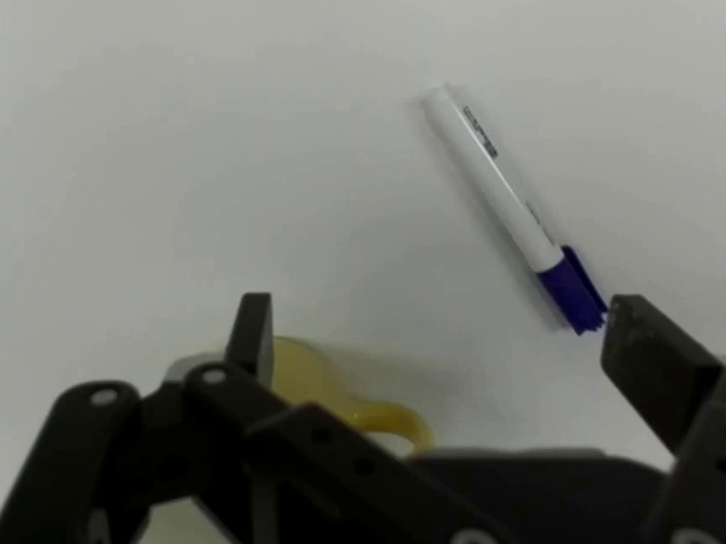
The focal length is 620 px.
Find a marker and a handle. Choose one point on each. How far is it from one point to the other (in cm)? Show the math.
Marker: at (554, 259), depth ≈ 28.5 cm
Handle: at (388, 418), depth ≈ 28.3 cm
Difference across the image ≈ 10.5 cm
Depth difference = 28.5 − 28.3 = 0.2 cm
Straight-line distance = √(difference across the image² + depth difference²) = √(10.5² + 0.2²) = 10.5 cm
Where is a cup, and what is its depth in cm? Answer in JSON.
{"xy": [306, 376], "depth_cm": 28.3}
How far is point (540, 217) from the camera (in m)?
0.28
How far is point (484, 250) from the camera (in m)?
0.29
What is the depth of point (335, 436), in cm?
9.2
